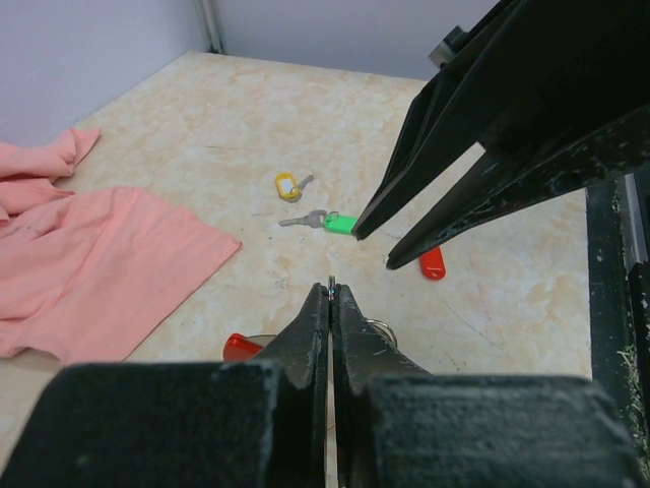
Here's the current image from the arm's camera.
| the point at column 386, row 356 depth from viewpoint | 85 millimetres. |
| line length the point at column 259, row 184 to the point at column 30, row 339 | 269 millimetres. |
| distance from camera to the point at column 259, row 184 | 478 millimetres. |
| real distance the point at column 399, row 279 to the point at column 122, row 166 | 391 millimetres. |
| the point at column 399, row 279 or the point at column 322, row 305 farther away | The point at column 399, row 279. |
| distance camera to the point at column 30, row 339 | 320 millimetres. |
| depth of the point at column 219, row 126 | 573 millimetres. |
| lens-to-point at column 122, row 166 distance | 517 millimetres. |
